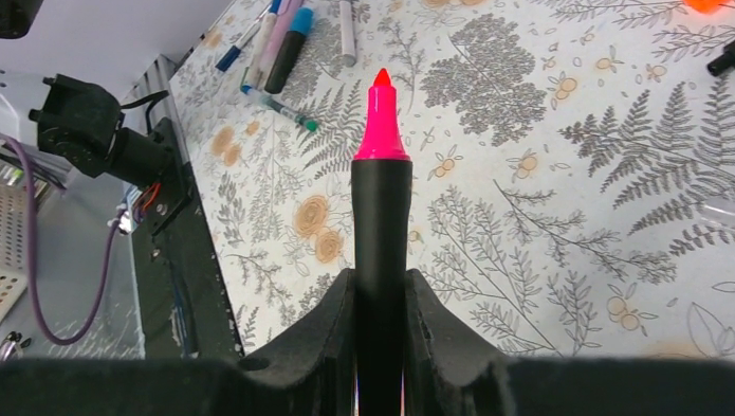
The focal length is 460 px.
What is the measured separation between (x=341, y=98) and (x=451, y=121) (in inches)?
5.39

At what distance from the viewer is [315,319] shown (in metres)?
0.099

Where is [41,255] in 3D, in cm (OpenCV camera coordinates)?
(-55.0, 8.1, 78.3)

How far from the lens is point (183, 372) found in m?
0.034

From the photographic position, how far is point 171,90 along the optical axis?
28.59 inches

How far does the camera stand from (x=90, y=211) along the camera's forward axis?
725 millimetres

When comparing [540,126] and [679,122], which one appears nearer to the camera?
[679,122]

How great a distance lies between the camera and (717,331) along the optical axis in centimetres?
20.2

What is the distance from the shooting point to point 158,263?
52.7 centimetres

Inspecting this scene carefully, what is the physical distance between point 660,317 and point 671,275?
22mm

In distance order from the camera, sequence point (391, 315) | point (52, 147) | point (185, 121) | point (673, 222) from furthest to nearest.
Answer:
point (185, 121), point (52, 147), point (673, 222), point (391, 315)

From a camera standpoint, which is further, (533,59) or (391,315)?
(533,59)

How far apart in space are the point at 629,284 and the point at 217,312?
34.7 cm

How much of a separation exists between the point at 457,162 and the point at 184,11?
2.177ft

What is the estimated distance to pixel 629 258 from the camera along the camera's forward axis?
237 millimetres

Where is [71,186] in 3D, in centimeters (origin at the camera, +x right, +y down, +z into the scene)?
(-52.6, -3.7, 82.6)

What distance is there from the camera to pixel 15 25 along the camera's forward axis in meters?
0.380

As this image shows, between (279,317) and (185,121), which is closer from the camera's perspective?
(279,317)

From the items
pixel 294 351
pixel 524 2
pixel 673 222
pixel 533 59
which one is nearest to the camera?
pixel 294 351

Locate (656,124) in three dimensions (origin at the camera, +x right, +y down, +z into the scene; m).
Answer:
(0.166, -0.048, 0.257)

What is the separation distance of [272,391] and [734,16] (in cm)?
32.9

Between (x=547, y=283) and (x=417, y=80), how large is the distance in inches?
8.32

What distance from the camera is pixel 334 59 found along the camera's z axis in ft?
1.578
